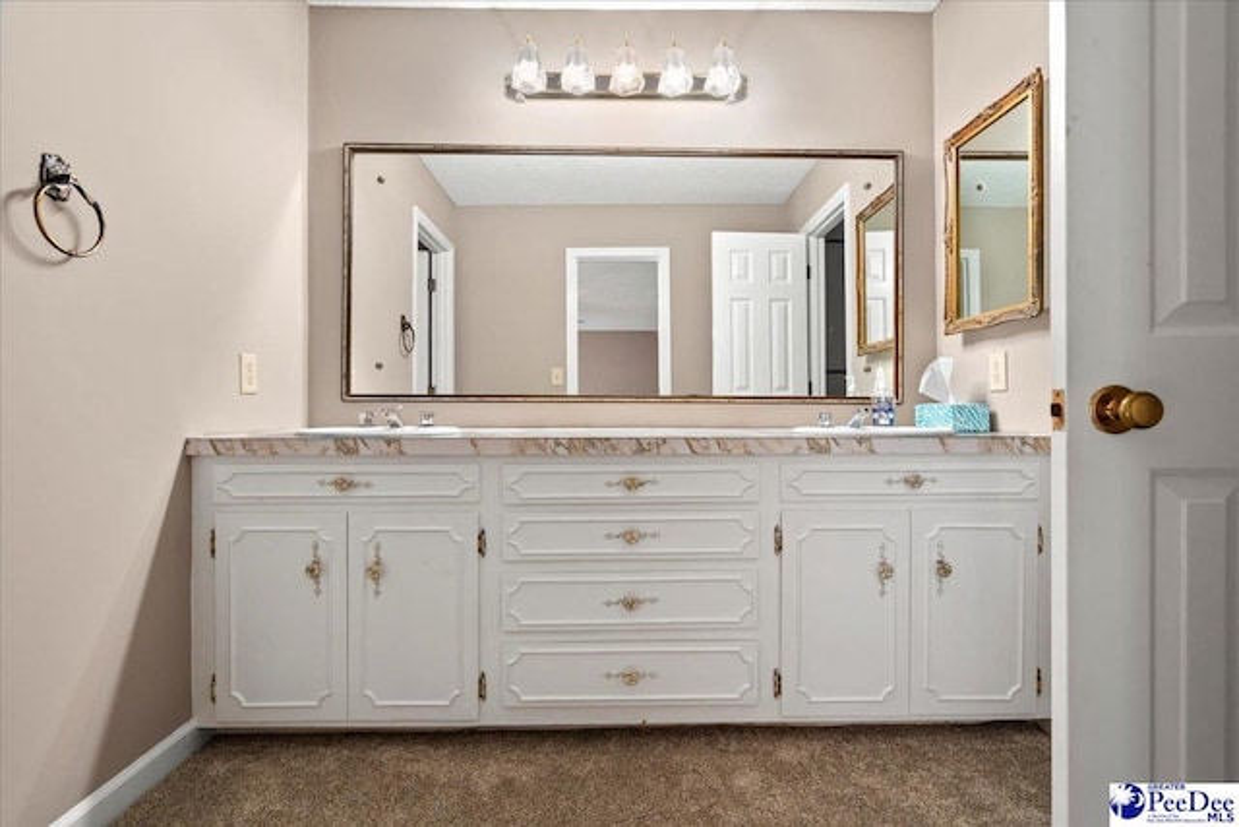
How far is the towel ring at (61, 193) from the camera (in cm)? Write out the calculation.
Opposite edges: (38, 162), (101, 245)
Actual span ≈ 20.4 cm
Apparent span = √((101 − 38)² + (245 − 162)²) = 104 px
Focal length ≈ 700 px
Distance from the camera = focal length × actual span / apparent span = 700 × 20.4 / 104 = 137.3 cm
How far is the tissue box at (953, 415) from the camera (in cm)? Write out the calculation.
Opposite edges: (913, 417), (991, 417)
Actual span ≈ 23.7 cm
Apparent span = 991 − 913 = 78 px
Distance from the camera = focal length × actual span / apparent span = 700 × 23.7 / 78 = 212.7 cm
